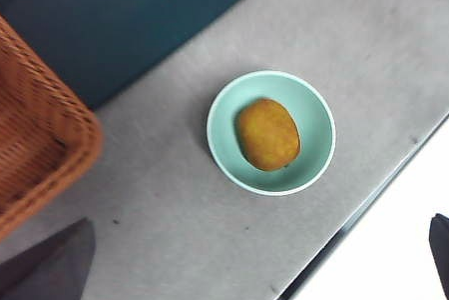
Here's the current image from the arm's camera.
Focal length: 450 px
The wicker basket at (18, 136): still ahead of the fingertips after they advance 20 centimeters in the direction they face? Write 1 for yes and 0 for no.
1
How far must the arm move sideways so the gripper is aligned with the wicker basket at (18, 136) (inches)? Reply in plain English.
The side offset from the fingertips to the wicker basket at (18, 136) works out to 9.0 inches to the left.
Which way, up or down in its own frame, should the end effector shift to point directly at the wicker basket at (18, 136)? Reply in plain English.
In the tool frame, the vertical direction toward the wicker basket at (18, 136) is down.
